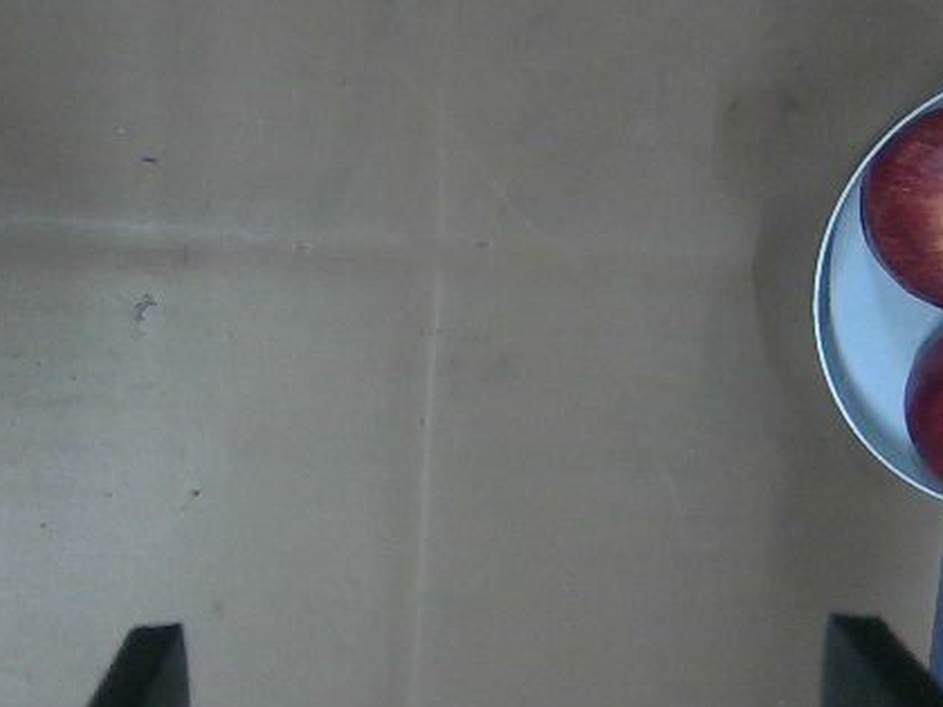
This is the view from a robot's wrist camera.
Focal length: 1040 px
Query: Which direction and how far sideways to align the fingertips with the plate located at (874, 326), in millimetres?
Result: right 172
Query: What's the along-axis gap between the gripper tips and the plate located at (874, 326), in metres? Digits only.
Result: 0.272
